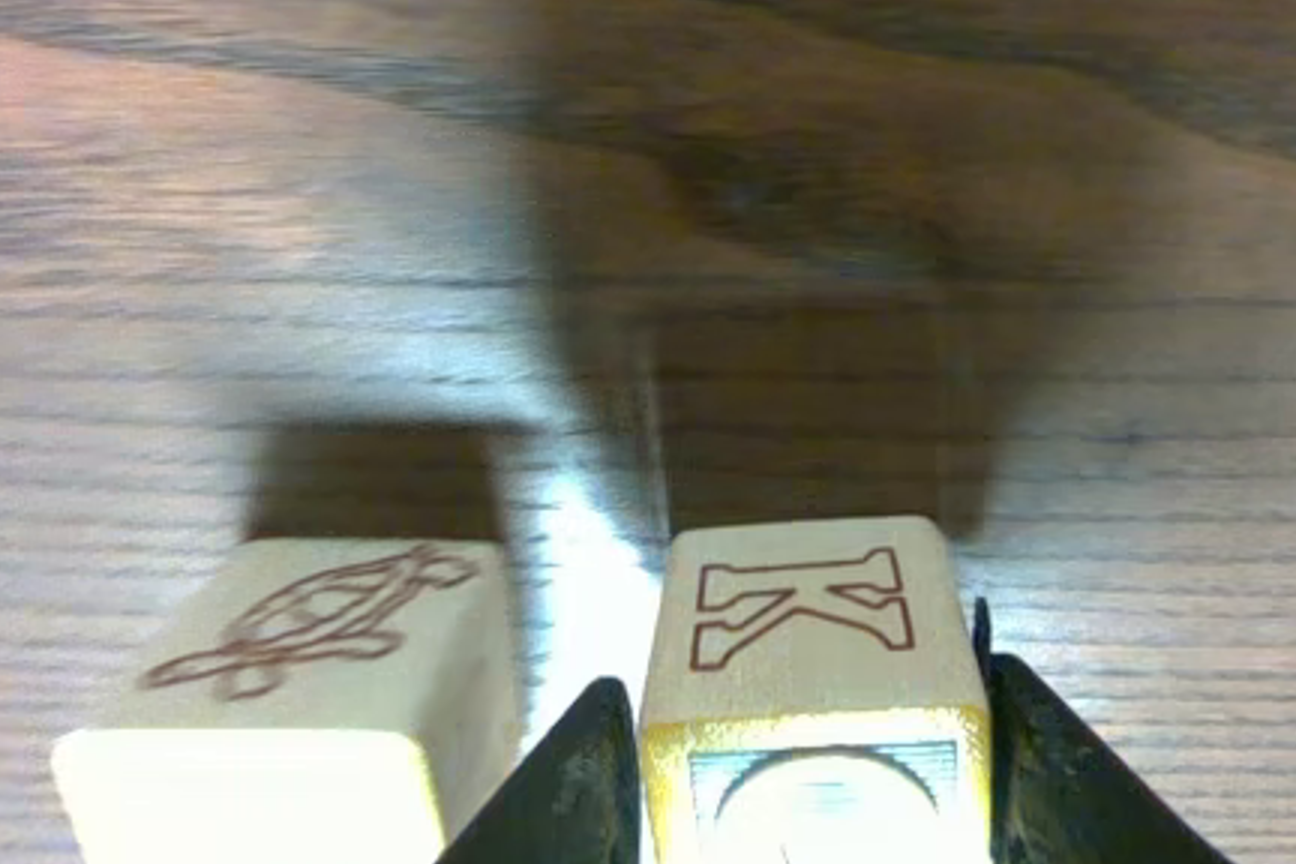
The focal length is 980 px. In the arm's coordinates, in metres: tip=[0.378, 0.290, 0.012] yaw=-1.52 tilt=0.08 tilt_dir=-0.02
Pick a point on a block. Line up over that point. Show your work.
Block: pixel (814, 724)
Spot straight below the gripper: (780, 751)
Gap right in the image ≈ 0.004 m
Gap up in the image ≈ 0.012 m
Image right, in the arm's axes = (cos(yaw), sin(yaw)) = (cos(-1.52), sin(-1.52)) = (0.051, -0.999)
Image up, in the arm's axes = (-sin(yaw), cos(yaw)) = (0.999, 0.051)
Move = gap right × image right + gap up × image up = 0.004 × (0.051, -0.999) + 0.012 × (0.999, 0.051) = (0.012, -0.003) m
Target = tip + move = (0.378, 0.290) + (0.012, -0.003) = (0.390, 0.287) m
Distance to move = √(0.012² + (-0.003)²) = 0.012 m
Already lined up (within 0.02 m)? 0.012 < 0.02, so yes
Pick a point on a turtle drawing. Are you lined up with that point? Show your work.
Turtle drawing: pixel (316, 622)
Spot straight below the gripper: (780, 751)
Gap right in the image ≈ -0.044 m
Gap up in the image ≈ 0.012 m
Image right, in the arm's axes = (cos(yaw), sin(yaw)) = (cos(-1.52), sin(-1.52)) = (0.051, -0.999)
Image up, in the arm's axes = (-sin(yaw), cos(yaw)) = (0.999, 0.051)
Move = gap right × image right + gap up × image up = -0.044 × (0.051, -0.999) + 0.012 × (0.999, 0.051) = (0.010, 0.045) m
Target = tip + move = (0.378, 0.290) + (0.010, 0.045) = (0.388, 0.335) m
Distance to move = √(0.010² + 0.045²) = 0.046 m
Lined up (within 0.02 m)? 0.046 ≥ 0.02, so no
